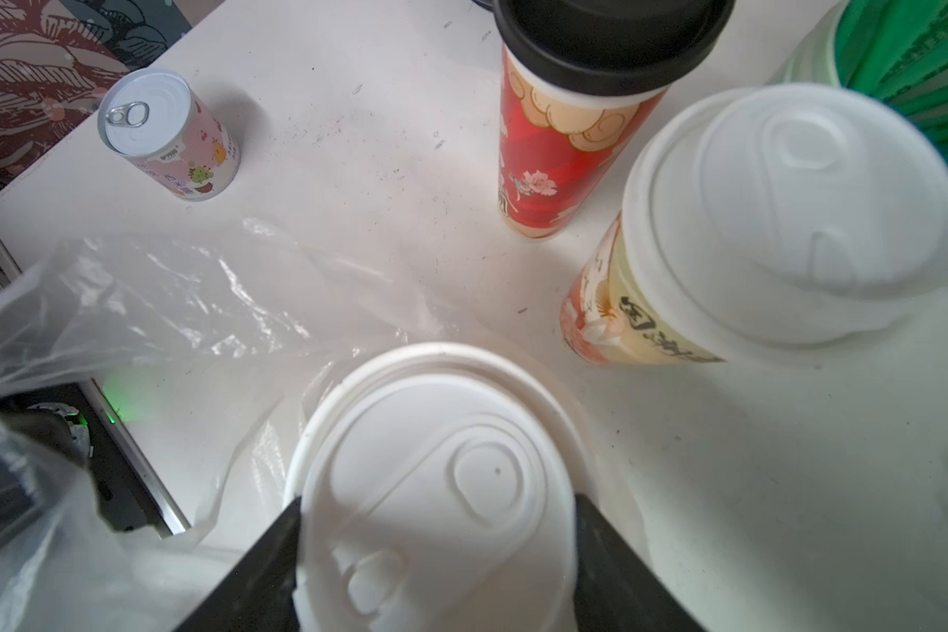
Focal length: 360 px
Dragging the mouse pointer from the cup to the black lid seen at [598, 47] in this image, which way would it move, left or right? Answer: left
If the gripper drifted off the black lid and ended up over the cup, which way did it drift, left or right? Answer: right
